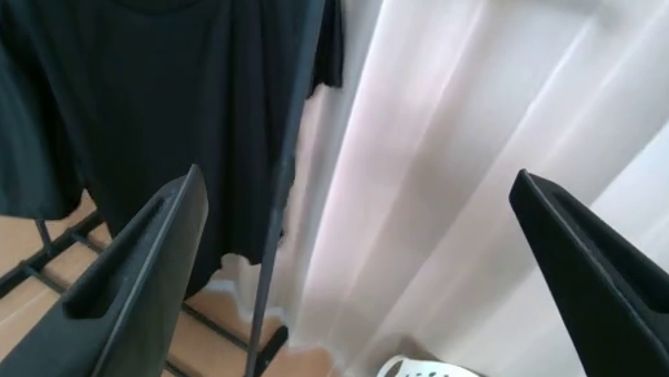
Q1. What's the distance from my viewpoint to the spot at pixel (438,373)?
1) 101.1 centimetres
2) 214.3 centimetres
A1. 1)

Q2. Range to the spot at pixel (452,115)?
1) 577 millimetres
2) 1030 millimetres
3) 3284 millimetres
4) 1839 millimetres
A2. 1)

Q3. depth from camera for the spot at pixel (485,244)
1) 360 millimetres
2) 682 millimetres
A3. 2)

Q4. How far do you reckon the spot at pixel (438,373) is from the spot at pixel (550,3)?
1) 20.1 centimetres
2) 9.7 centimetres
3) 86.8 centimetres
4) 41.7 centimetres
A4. 3)

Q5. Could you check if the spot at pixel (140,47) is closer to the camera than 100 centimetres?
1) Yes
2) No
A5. 1)

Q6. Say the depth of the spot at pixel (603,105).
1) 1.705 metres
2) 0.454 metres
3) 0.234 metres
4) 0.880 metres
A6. 2)

